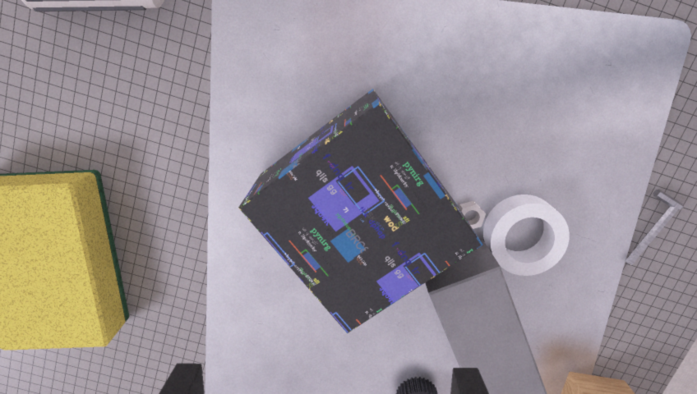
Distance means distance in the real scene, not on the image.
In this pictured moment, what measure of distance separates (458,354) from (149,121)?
0.248 metres

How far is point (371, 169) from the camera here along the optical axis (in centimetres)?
25.4

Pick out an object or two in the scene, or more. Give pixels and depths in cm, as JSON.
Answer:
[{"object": "hex key", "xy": [657, 226], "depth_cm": 33.4}, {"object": "nut", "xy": [478, 217], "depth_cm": 33.1}, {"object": "sponge", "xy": [57, 263], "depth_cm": 31.2}, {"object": "block", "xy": [485, 323], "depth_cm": 31.0}, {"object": "box", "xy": [359, 213], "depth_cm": 26.1}]

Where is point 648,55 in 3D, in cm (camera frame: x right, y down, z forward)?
(18.4, -8.7, 30.5)

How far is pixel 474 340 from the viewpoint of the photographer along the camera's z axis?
0.313 metres

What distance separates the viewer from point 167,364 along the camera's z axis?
376 mm

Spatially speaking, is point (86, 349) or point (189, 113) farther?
point (86, 349)

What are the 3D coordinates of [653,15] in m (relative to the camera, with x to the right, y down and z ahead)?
(0.184, -0.110, 0.300)

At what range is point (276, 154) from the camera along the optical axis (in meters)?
0.324

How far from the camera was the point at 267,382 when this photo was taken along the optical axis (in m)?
0.378

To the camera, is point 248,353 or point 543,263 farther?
point 248,353

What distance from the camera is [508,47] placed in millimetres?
304

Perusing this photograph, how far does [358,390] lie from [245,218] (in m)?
0.160

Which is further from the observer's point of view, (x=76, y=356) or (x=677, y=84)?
(x=76, y=356)

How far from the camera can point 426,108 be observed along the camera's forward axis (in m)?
0.315

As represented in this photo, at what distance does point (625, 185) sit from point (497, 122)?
0.322 ft

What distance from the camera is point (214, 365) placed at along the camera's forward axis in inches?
14.70

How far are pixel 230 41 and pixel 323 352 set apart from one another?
0.227 m
